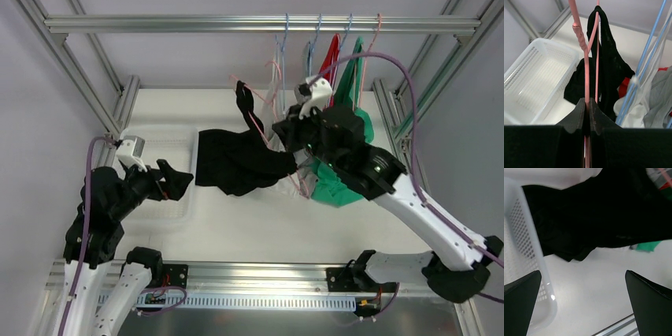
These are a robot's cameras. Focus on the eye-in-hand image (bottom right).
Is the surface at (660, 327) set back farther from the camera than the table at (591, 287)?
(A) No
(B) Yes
A
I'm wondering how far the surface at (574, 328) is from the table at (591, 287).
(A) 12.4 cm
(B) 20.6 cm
A
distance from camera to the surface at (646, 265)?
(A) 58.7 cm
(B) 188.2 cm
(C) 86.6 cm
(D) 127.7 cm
A
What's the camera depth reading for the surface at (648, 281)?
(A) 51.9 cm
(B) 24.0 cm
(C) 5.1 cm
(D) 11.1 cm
D
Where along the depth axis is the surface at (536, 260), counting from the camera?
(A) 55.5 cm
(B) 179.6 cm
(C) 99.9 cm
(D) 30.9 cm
D
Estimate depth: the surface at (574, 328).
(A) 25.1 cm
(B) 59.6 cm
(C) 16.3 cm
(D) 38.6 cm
D
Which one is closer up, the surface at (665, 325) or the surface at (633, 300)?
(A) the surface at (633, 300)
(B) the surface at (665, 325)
B
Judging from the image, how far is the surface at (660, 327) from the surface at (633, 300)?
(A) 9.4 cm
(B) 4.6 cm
B
